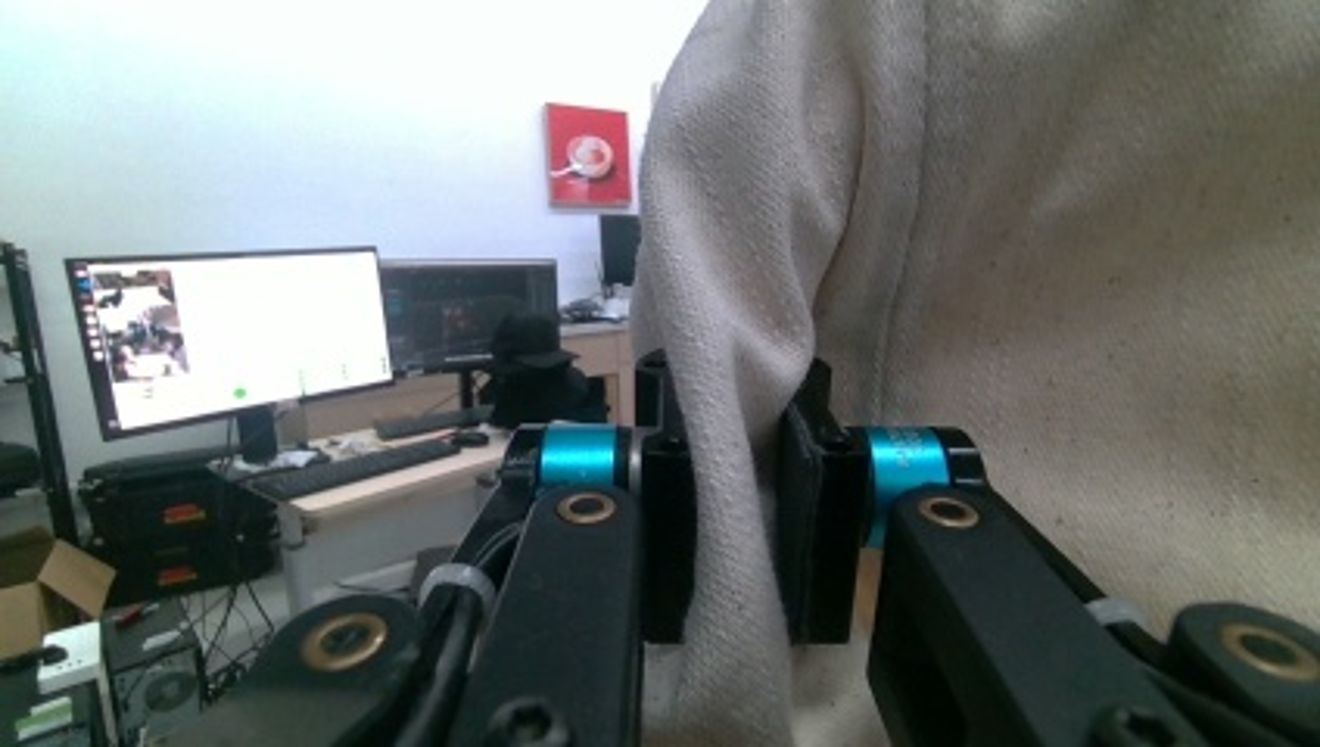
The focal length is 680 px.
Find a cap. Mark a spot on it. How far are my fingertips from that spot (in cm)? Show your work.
Where the fingertips would meet: at (718, 418), depth ≈ 11.4 cm
Cap: at (524, 343), depth ≈ 178.3 cm
Ahead = object depth - fingertip depth = 178.3 - 11.4 = 166.9 cm
Right of the fingertips ≈ -36.8 cm
Down from the fingertips ≈ -8.6 cm
Straight-line distance = √(ahead² + right² + down²) = √(166.9² + (-36.8)² + (-8.6)²) = 171.1 cm
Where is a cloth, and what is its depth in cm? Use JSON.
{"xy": [982, 194], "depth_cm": 13.1}
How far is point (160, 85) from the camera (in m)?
2.476
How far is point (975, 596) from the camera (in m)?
0.061
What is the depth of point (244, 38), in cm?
261.5
